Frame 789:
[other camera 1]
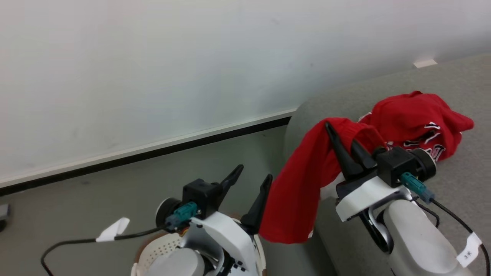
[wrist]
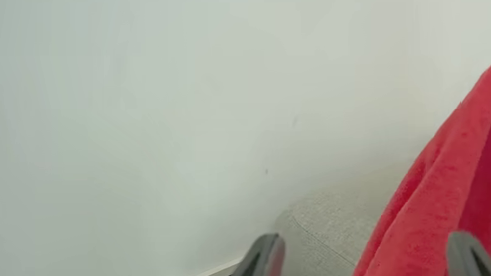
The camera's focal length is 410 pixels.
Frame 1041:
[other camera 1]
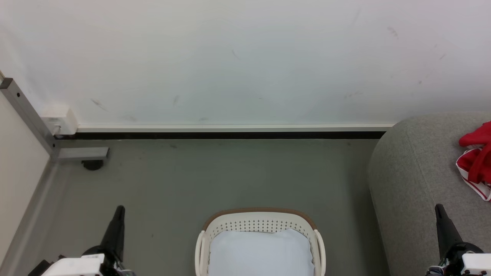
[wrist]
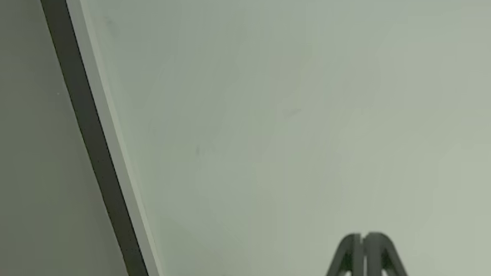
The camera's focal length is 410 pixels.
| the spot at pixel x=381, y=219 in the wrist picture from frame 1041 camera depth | 0.701 m |
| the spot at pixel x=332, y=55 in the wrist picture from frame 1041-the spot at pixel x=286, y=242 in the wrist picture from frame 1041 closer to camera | The spot at pixel x=332, y=55 in the wrist picture from frame 1041 |
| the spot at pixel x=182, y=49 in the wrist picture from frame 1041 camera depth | 0.697 m |
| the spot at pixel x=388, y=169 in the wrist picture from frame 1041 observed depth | 0.668 m |
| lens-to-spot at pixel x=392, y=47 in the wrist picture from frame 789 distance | 0.894 m |
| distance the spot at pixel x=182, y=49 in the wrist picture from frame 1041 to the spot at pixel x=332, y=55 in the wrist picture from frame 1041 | 0.230 m |
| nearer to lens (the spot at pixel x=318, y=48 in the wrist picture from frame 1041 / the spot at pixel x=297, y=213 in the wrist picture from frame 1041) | The spot at pixel x=318, y=48 in the wrist picture from frame 1041 |
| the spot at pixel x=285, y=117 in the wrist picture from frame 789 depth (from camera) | 0.800 m |
